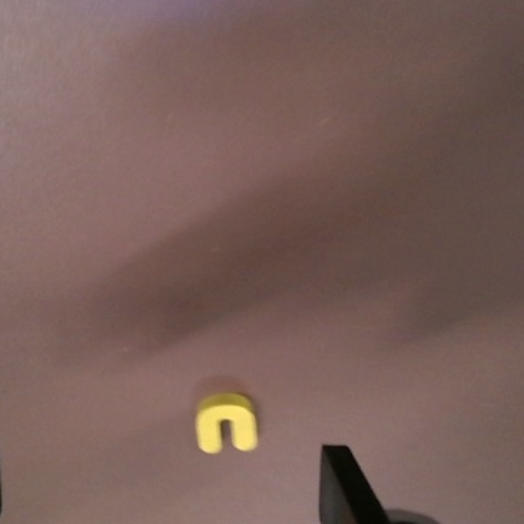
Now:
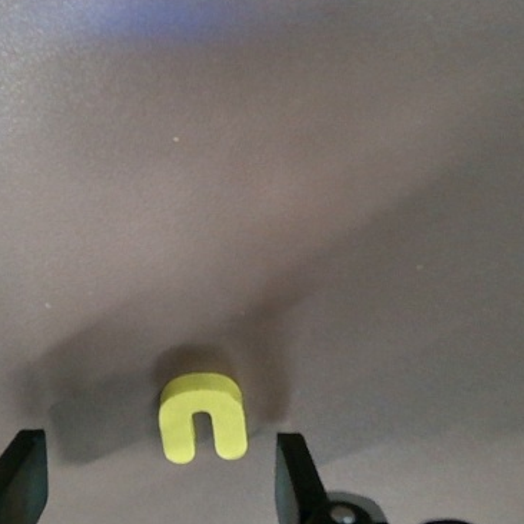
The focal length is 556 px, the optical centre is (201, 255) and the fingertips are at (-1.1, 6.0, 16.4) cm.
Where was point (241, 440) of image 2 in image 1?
[254, 437]
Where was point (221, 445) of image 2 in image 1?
[239, 441]
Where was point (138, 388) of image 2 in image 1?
[169, 402]
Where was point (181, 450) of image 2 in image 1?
[211, 444]
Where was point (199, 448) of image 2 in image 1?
[224, 443]
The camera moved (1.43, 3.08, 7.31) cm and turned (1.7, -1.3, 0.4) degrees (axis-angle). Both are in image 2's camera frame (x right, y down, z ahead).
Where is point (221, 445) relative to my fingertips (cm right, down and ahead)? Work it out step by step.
In image 1: (239, 441)
Lens distortion: small, but the shift is too small to rely on once the turn is undone
Depth by eye ≈ 14.7 cm
Right of the camera = (x - centre x) * depth / focal length = (221 - 201) * 14.7 / 556 = 0.5 cm
Down from the camera = (y - centre y) * depth / focal length = (445 - 255) * 14.7 / 556 = 5.0 cm
Offset = (right, down, depth) - fingertips = (0.5, 5.0, 14.7) - (-1.1, 6.0, 16.4) = (1.6, -1.0, -1.7) cm
If I closed now, would that point be between the fingertips? maybe
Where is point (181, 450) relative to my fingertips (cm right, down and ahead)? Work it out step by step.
In image 1: (211, 444)
Lens distortion: small
Corrected for the turn = (211, 444) rotated by (-1.7, 1.3, -0.4) degrees = (225, 463)
Parallax in x = 225 - 181 = 44 px
Pixels from centre = 225 - 201 = 24 px
Depth = (focal length * move right - pixels from centre * move ahead) / parallax = (556 * 1.43 - 24 * 7.31) / 44 = (795.08 - 175.44) / 44 = 619.64 / 44 = 14.1 cm
Right of the camera = (x - centre x) * depth / focal length = (181 - 201) * 14.1 / 556 = -0.5 cm
Down from the camera = (y - centre y) * depth / focal length = (450 - 255) * 14.1 / 556 = 4.9 cm
Offset = (right, down, depth) - fingertips = (-0.5, 4.9, 14.1) - (-1.1, 6.0, 16.4) = (0.6, -1.1, -2.3) cm
If I closed now, would that point be between the fingertips? maybe
